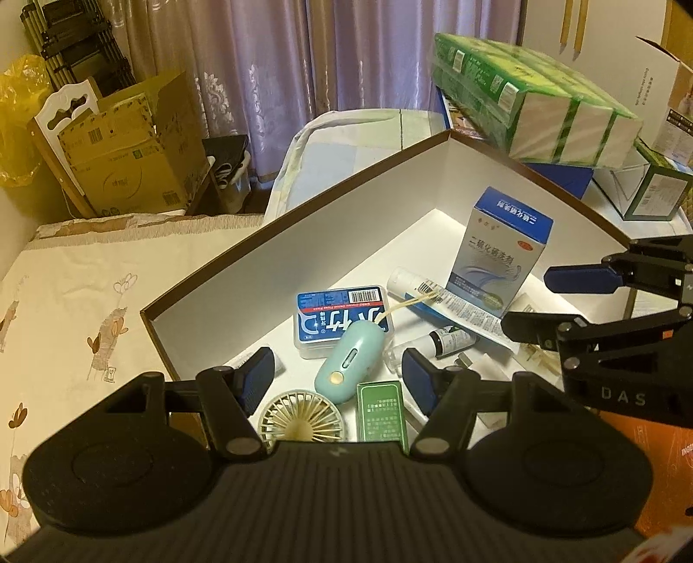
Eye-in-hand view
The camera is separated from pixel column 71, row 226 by 34.3 inches.
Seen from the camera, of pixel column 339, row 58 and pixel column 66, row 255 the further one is pixel column 339, row 58.
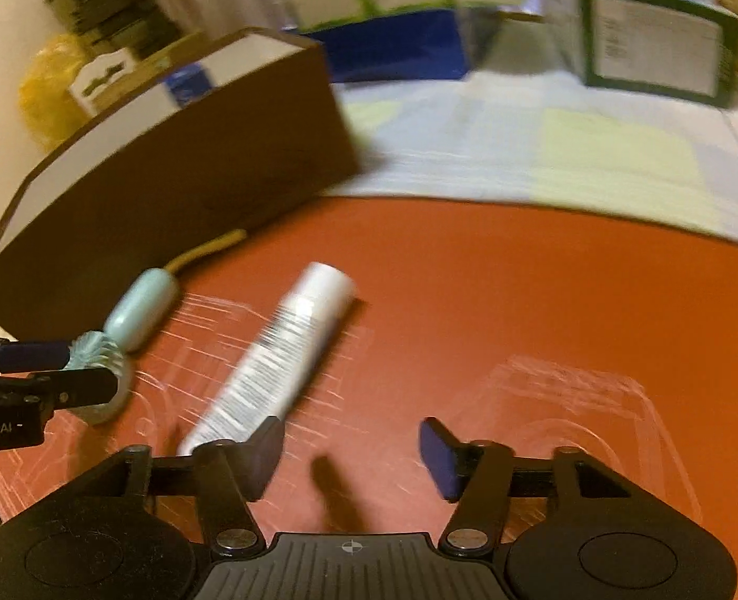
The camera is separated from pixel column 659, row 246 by 8.0 inches.
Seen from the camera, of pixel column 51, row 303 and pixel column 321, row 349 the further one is pixel column 51, row 303.
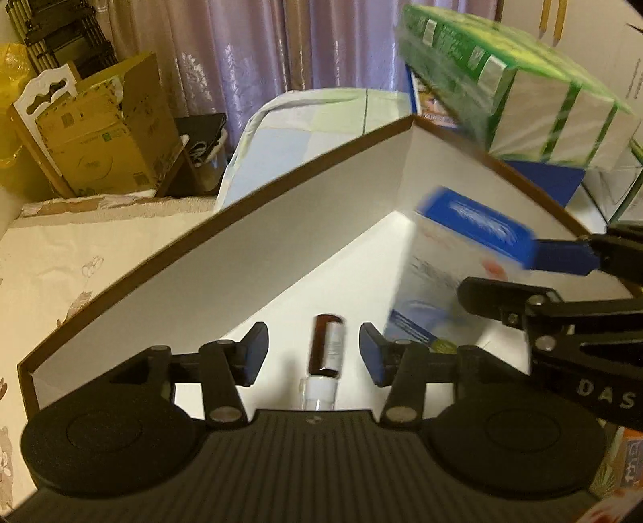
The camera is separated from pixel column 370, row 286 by 10.3 inches.
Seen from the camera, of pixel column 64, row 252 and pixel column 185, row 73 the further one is pixel column 185, row 73.
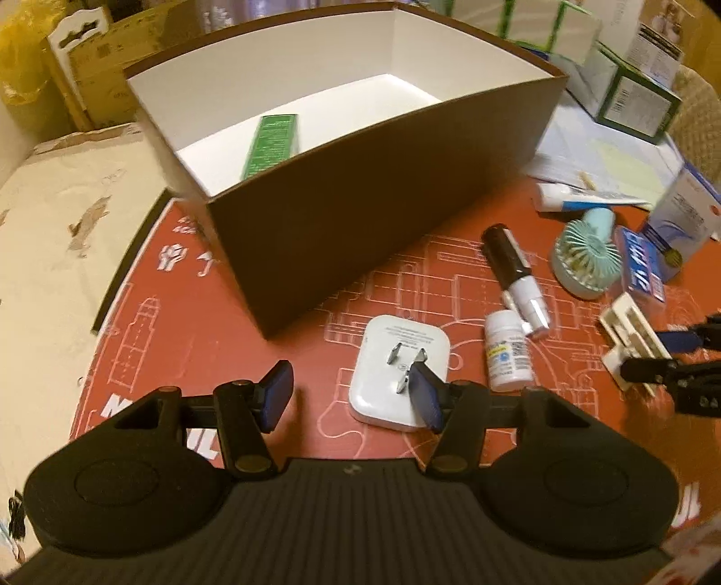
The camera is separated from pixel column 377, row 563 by 1.4 inches.
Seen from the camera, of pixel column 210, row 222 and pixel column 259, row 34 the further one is pixel column 259, row 34.
